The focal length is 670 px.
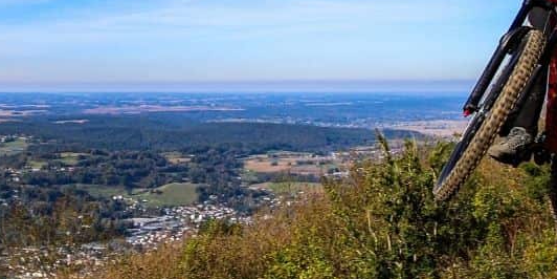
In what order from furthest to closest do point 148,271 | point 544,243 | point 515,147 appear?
1. point 148,271
2. point 544,243
3. point 515,147

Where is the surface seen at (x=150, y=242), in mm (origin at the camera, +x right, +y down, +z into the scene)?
(-6378, 5097, 32654)

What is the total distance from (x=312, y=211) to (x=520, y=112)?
2068 centimetres

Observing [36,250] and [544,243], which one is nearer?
[544,243]

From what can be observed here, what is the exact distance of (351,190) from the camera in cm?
2275

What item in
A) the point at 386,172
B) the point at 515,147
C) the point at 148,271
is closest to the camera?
the point at 515,147

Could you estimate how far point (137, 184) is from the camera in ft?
253

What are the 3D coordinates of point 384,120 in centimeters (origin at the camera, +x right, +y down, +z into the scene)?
(1212, -225, 7783)

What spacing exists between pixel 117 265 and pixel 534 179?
15.7 metres

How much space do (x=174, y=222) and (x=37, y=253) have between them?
96.9ft

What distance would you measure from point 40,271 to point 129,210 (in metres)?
37.2

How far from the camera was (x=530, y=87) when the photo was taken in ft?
13.5

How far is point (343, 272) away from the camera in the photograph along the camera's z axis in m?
21.6

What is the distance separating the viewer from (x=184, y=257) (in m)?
25.3

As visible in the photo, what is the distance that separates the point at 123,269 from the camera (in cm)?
2537

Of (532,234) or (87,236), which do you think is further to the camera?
(87,236)

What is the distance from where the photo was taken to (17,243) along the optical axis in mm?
27510

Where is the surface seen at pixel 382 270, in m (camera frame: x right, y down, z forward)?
(3.16, 4.00, 20.83)

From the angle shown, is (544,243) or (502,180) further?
(502,180)

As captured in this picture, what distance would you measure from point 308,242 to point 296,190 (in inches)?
180

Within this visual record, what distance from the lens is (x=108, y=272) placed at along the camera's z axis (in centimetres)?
2610

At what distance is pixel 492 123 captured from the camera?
4103 millimetres

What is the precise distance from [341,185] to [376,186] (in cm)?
263
